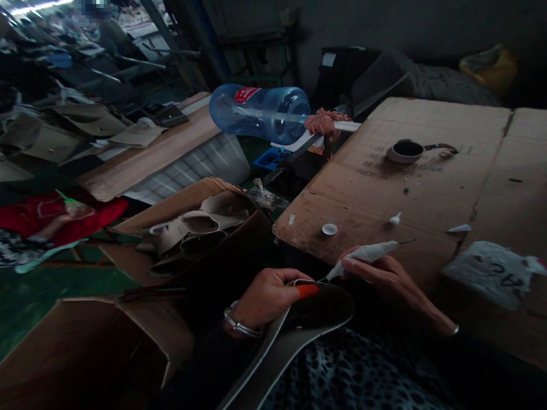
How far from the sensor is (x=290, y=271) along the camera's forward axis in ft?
0.930

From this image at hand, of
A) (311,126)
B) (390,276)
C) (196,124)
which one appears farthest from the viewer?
(196,124)

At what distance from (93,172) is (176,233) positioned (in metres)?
0.545

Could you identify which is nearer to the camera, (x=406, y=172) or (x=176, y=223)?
(x=406, y=172)

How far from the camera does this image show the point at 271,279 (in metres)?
0.268

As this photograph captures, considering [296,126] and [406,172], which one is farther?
[296,126]

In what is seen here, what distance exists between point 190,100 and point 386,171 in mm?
1306

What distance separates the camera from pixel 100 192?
0.788 m

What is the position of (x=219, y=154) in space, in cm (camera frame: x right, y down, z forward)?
(-32.1, -39.9, 107.4)

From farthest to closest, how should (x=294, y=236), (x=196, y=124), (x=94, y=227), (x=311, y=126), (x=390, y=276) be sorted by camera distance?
1. (x=196, y=124)
2. (x=94, y=227)
3. (x=311, y=126)
4. (x=294, y=236)
5. (x=390, y=276)

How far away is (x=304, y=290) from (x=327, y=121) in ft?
2.139

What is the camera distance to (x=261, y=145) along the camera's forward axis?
1.649 metres

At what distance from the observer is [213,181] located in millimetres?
1010

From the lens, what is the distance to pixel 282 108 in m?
0.592

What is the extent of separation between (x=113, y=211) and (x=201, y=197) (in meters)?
0.400

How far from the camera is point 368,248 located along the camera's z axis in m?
0.256

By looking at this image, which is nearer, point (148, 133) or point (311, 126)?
point (311, 126)

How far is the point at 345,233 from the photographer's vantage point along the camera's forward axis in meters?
0.377

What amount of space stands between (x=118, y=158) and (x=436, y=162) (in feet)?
4.305

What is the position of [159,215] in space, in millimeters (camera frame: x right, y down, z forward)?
(-627, 77, 1021)

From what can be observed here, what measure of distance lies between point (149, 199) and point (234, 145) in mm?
624

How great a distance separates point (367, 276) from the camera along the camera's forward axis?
0.242 metres

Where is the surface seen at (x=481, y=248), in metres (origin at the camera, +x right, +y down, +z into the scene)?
(0.327, 0.091, 0.265)
